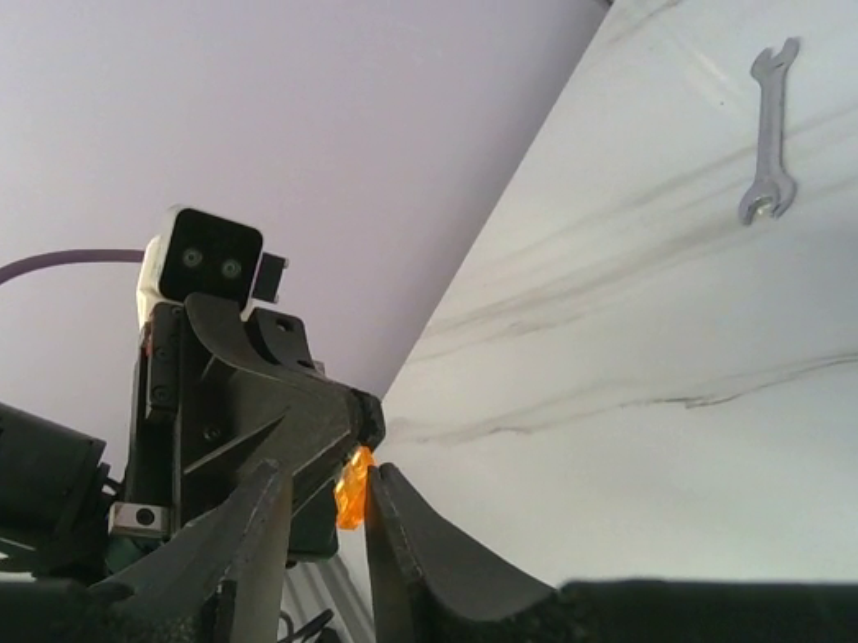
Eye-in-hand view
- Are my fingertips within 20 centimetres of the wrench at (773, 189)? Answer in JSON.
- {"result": false}
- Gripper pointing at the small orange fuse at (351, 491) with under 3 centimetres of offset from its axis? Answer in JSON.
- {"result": true}
